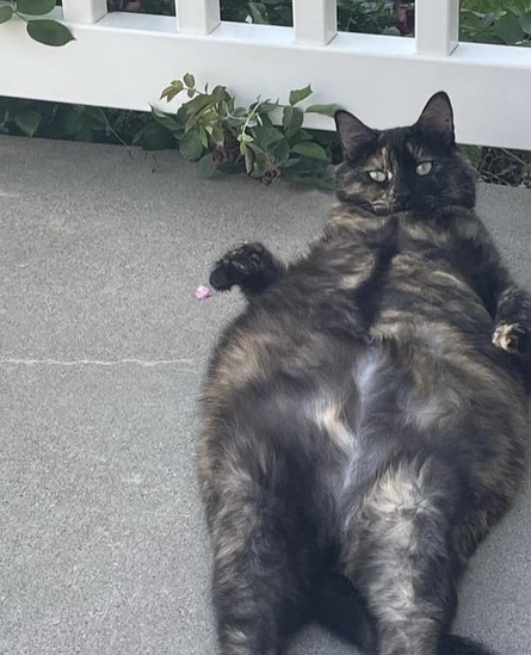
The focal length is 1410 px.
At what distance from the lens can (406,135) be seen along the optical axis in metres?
3.03

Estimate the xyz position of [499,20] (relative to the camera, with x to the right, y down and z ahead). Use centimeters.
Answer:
(62, -81, 372)

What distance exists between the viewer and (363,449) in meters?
2.37

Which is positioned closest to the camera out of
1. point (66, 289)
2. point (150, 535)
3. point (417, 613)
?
point (417, 613)

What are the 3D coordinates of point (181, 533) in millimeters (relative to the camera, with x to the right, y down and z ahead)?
(-149, 368, 2510)

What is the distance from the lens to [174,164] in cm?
385

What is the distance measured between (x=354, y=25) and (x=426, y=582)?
6.97 ft

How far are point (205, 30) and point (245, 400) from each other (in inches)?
53.5

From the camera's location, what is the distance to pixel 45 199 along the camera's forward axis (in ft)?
12.2

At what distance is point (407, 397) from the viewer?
244 cm

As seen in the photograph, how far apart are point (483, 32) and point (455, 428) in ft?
5.61

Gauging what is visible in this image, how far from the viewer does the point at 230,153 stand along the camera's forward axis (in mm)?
3609

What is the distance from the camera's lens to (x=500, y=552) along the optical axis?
2.41 metres

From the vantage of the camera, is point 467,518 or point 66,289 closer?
point 467,518

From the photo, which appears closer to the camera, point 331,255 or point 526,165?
point 331,255

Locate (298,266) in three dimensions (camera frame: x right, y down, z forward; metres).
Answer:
(0.07, -0.12, 2.89)

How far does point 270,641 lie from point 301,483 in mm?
300

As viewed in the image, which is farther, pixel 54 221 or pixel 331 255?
pixel 54 221

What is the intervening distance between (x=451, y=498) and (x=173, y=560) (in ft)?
1.66

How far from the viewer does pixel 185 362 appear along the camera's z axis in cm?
301

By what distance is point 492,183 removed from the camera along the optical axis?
147 inches

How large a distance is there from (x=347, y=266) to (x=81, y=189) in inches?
45.8

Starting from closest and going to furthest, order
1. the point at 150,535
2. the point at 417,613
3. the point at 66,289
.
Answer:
the point at 417,613 → the point at 150,535 → the point at 66,289
